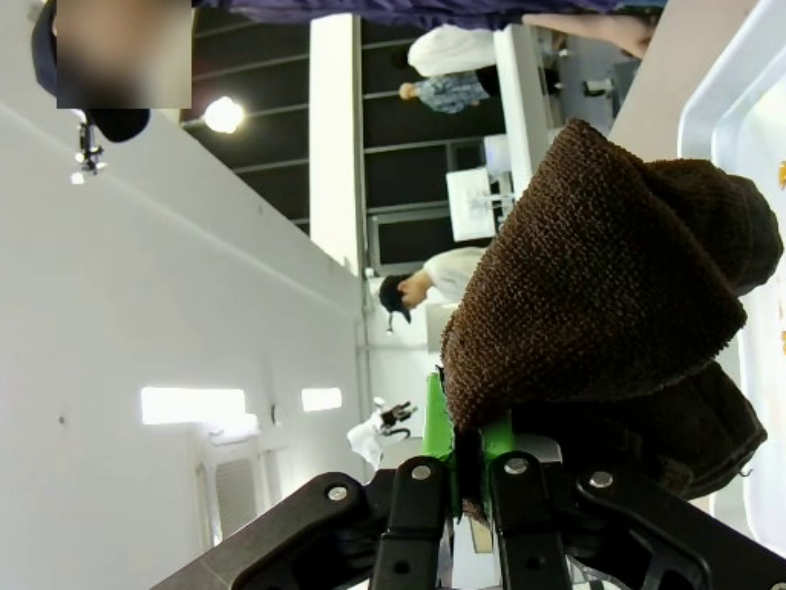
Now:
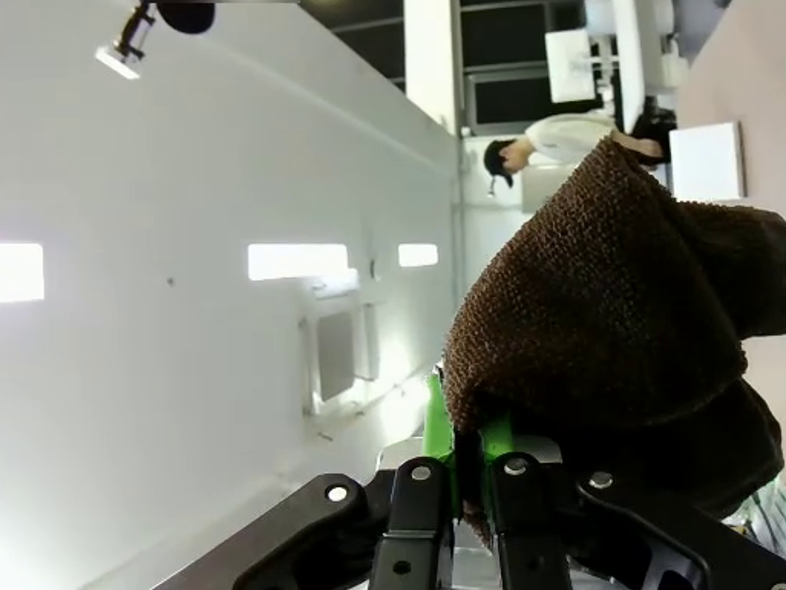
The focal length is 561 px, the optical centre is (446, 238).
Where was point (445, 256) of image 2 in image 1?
[350, 399]
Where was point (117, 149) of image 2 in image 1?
[8, 277]
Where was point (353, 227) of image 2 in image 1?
[252, 371]
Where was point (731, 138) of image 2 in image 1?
hidden
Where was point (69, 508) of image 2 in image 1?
out of view
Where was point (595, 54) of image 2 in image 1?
[495, 192]
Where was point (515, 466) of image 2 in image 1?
on the gripper
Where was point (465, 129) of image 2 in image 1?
[368, 270]
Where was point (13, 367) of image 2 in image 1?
out of view
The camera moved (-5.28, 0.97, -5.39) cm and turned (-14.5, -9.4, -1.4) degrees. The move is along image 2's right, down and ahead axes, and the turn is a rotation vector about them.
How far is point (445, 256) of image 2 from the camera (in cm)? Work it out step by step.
Match in image 1: (350, 399)
Lens distortion: small
With the camera's turn undone = (350, 399) rotated by (14.5, 9.4, 1.4) degrees = (443, 250)
Parallax in y = 250 - 256 = -6 px, too small to triangulate
Estimated depth ≈ 566.3 cm
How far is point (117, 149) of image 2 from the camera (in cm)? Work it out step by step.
Match in image 1: (8, 277)
Lens distortion: too large to triangulate
Estimated depth ≈ 178.9 cm
